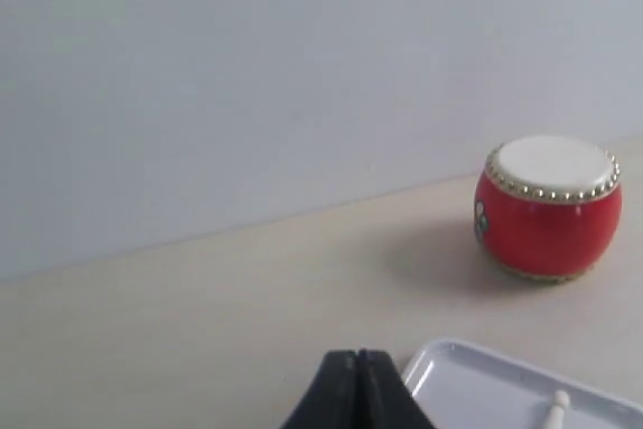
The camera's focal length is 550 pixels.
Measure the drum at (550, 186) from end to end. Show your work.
True span ~ 15.0 cm
Edges: (533, 278), (560, 136)
Apparent span = sqrt((560 - 533)**2 + (278 - 136)**2) = 145 px
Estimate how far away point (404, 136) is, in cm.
67.3
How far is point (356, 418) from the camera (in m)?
0.10
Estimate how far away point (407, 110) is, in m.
0.65
